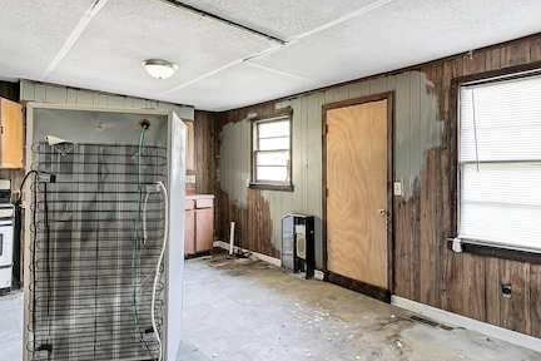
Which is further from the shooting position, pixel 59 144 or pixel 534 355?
pixel 534 355

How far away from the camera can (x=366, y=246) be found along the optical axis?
12.3 feet

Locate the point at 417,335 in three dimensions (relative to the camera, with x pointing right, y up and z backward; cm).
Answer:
(123, -128, -280)

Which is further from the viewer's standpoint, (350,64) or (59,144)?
(350,64)

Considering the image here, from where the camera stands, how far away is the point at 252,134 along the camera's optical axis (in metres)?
5.49

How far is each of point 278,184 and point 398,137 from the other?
2042 mm

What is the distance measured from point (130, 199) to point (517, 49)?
2995 mm

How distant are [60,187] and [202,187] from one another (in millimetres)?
4156

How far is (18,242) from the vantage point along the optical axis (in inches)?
169

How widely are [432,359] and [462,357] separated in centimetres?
23

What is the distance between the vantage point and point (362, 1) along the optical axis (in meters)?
2.10

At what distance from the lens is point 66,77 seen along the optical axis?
13.7 feet

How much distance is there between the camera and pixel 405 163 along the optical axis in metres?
3.38

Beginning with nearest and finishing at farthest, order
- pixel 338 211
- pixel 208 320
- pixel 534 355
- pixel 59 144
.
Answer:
pixel 59 144
pixel 534 355
pixel 208 320
pixel 338 211

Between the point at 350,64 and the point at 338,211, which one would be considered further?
the point at 338,211

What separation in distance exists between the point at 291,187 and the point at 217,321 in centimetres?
214

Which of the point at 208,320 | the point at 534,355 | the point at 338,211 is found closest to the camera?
the point at 534,355

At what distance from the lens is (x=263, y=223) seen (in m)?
5.27

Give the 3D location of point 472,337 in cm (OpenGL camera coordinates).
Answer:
(165, -128, -272)

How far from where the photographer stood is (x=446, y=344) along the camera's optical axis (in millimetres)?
2642

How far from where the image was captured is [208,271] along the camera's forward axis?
15.6ft

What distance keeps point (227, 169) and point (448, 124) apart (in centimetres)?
388

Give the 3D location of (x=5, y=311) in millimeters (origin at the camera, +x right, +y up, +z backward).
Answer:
(-2456, -1225, -3522)
